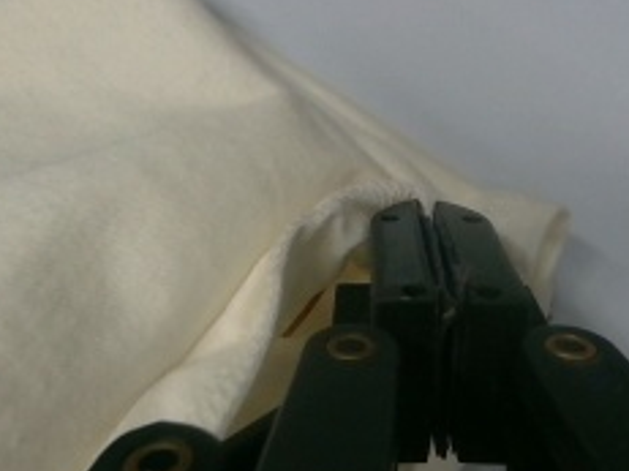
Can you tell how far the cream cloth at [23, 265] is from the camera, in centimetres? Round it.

10 centimetres

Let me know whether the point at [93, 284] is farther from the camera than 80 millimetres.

yep

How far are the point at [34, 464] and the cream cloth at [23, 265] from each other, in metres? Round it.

0.03 metres

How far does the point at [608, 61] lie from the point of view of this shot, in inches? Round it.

5 inches

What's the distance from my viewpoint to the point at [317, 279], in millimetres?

98 millimetres

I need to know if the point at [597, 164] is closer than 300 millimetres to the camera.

yep

